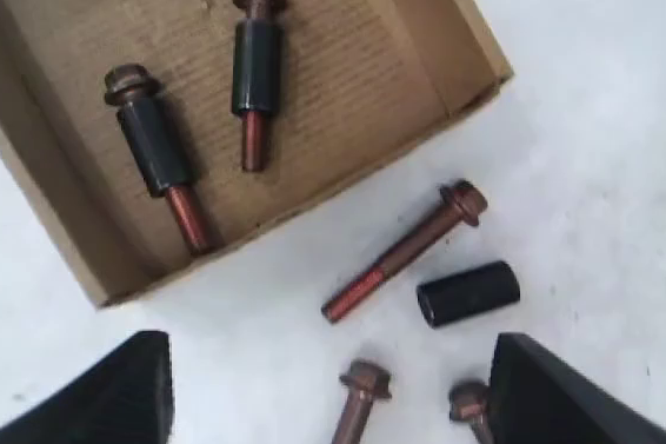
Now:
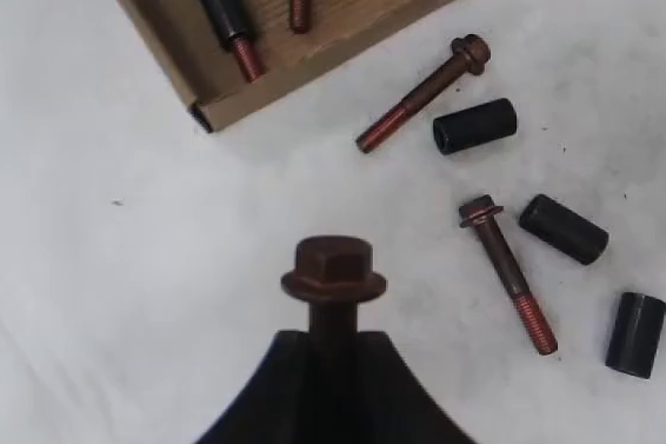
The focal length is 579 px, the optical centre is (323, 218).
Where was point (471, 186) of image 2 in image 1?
[463, 359]
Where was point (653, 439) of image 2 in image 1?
out of view
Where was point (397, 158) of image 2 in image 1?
[373, 327]
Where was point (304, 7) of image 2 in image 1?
[258, 145]
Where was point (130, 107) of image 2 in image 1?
[39, 267]
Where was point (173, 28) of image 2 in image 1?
[93, 166]
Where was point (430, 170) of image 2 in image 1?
[413, 342]
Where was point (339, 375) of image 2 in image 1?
moved
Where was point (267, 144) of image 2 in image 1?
[213, 311]
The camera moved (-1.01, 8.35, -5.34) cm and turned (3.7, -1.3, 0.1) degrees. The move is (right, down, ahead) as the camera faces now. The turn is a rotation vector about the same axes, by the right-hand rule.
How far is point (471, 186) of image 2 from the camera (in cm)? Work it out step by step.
Same point in image 1: (463, 359)
Lens distortion: small
Corrected for the turn = (463, 359) rotated by (-3.7, 1.3, -0.1) degrees = (480, 400)
Parallax in y = 400 − 186 = 214 px
Pixels from centre = 400 − 218 = 182 px
Depth = (focal length × move down − pixels from centre × move ahead) / parallax = (579 × 8.35 − 182 × (-5.34)) / 214 = (4834.65 − (-971.88)) / 214 = 5806.53 / 214 = 27.1 cm
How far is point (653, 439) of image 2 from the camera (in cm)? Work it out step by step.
Same point in image 1: out of view, so can't triangulate
Estimated depth ≈ 25.6 cm
